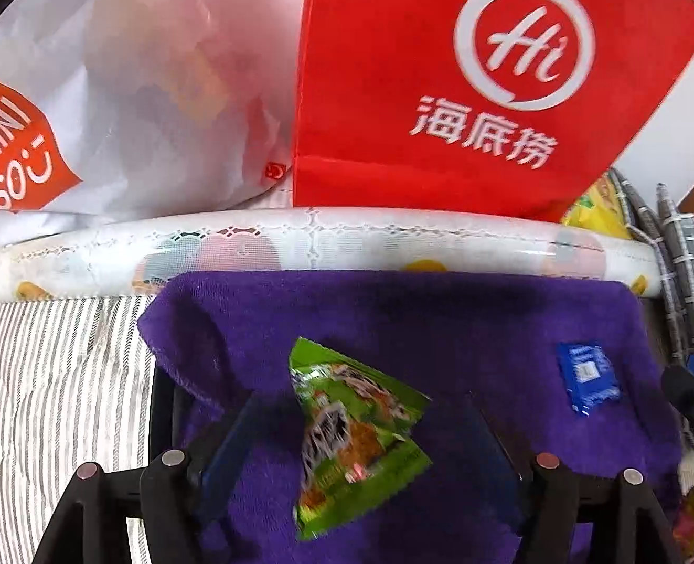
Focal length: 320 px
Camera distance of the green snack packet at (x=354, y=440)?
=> Approximately 9.7 centimetres.
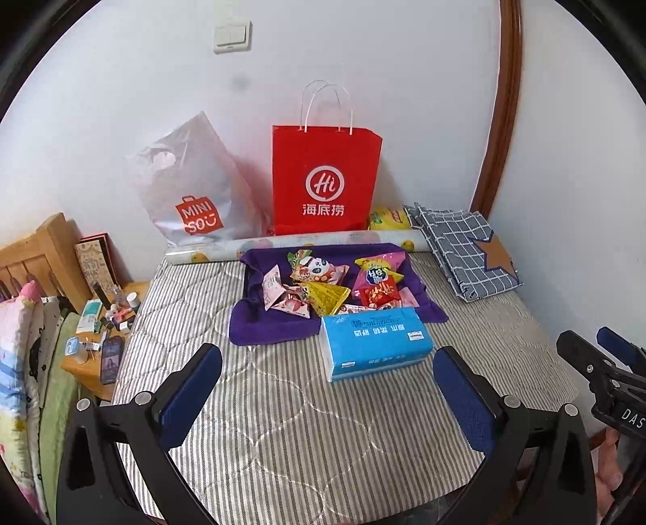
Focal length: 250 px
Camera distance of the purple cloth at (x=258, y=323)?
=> Approximately 36.4 centimetres.
